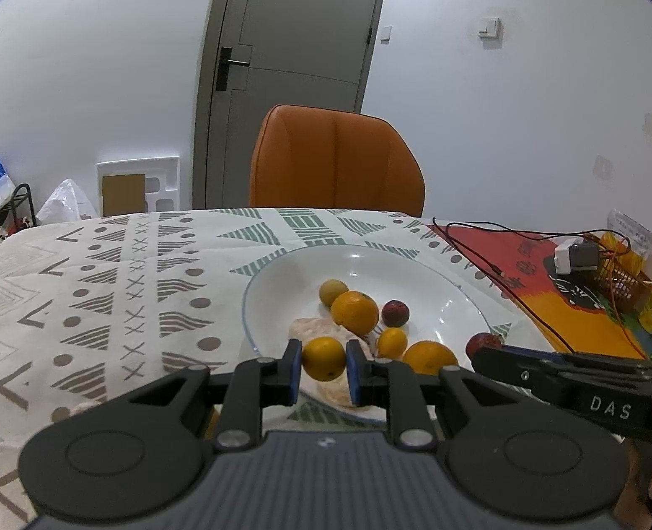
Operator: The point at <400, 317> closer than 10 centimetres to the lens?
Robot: no
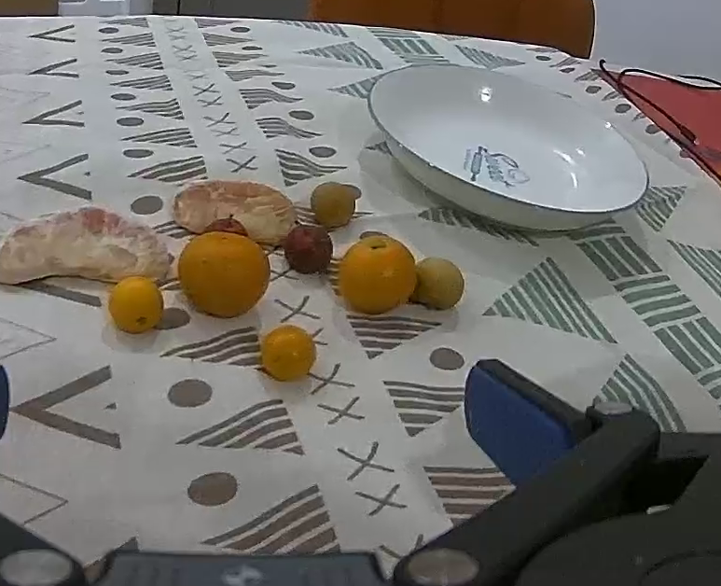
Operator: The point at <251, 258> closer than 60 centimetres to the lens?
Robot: yes
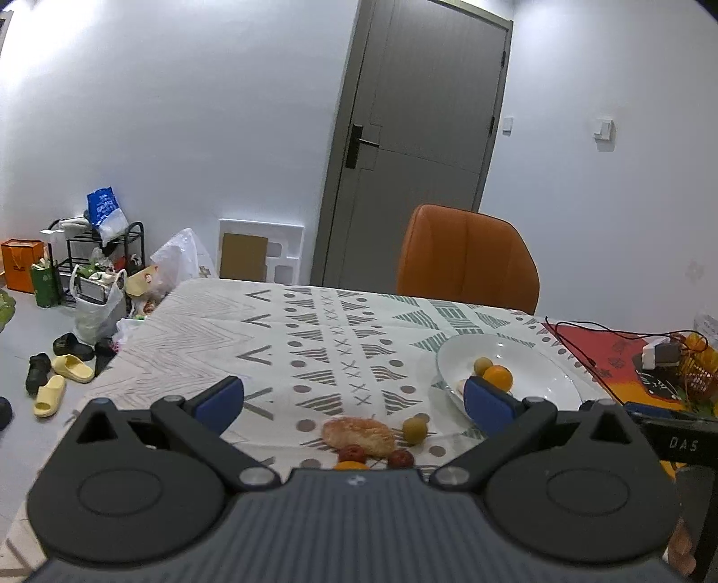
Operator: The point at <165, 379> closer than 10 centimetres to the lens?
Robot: no
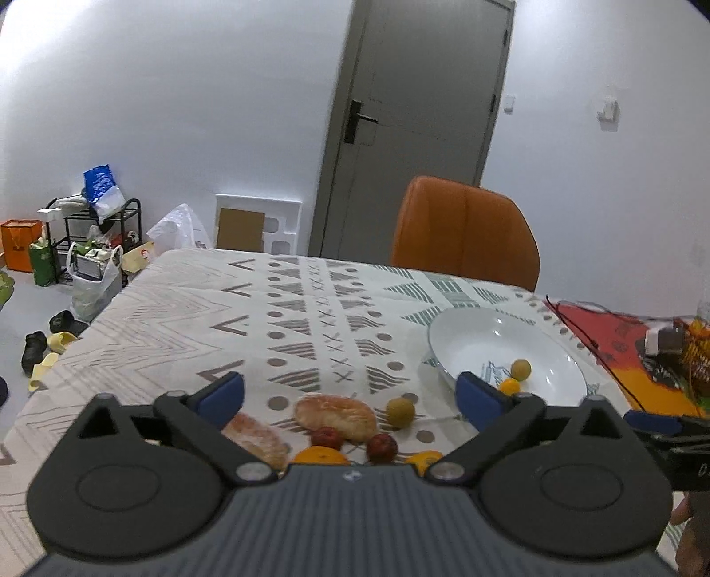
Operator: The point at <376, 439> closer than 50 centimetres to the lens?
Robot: yes
